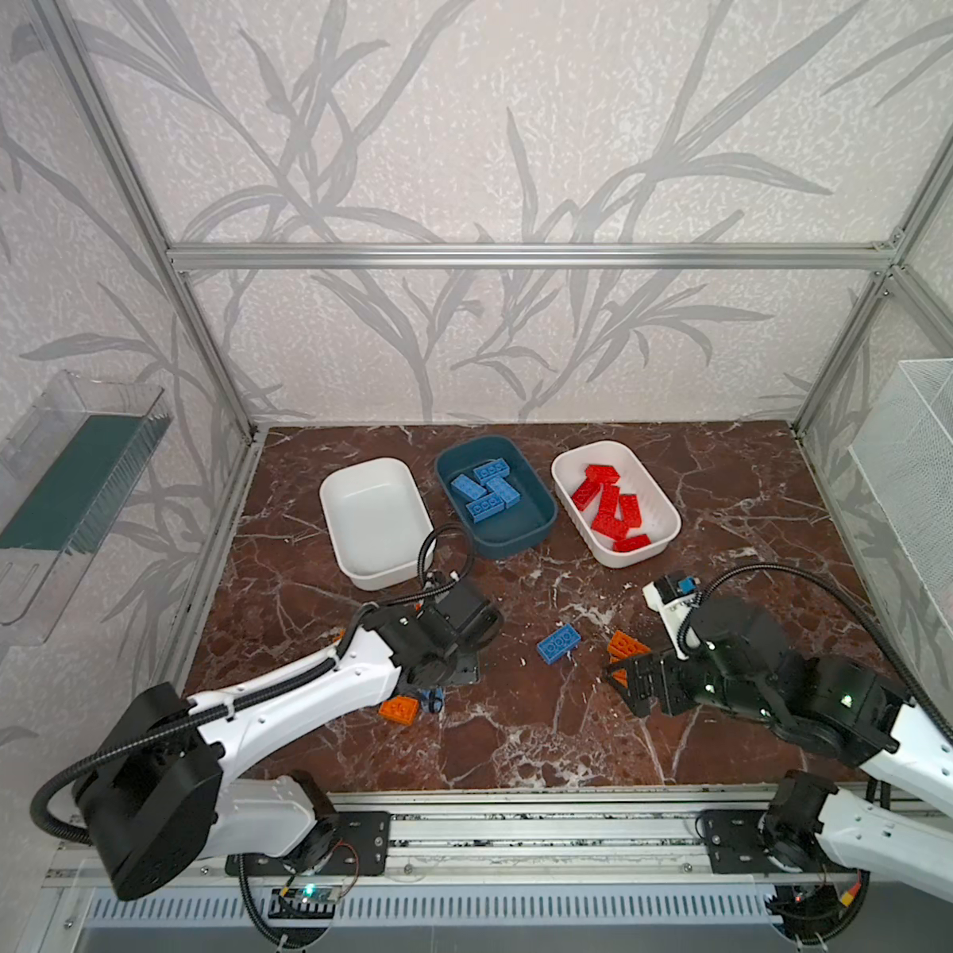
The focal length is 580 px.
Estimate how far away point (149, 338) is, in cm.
95.2
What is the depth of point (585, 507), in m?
1.086
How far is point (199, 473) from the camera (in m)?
1.111
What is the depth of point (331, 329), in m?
1.093
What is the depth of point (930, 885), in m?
0.549
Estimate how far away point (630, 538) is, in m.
1.047
